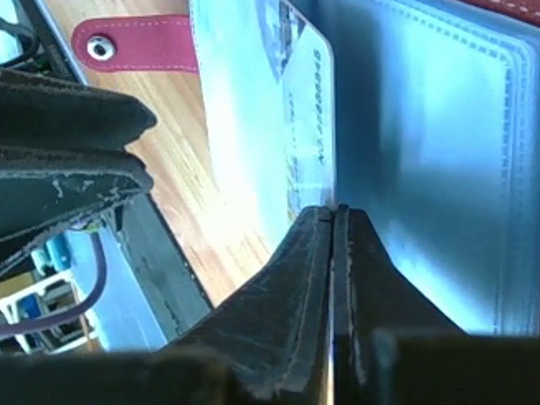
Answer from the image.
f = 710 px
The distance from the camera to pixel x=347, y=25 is 5.5 inches.
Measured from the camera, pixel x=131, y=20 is 9.4 inches away.
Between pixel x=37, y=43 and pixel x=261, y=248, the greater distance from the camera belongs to pixel x=37, y=43.
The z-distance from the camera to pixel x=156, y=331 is 19.6 inches.
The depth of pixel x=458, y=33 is 4.3 inches.
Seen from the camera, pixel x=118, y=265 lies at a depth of 21.5 inches.
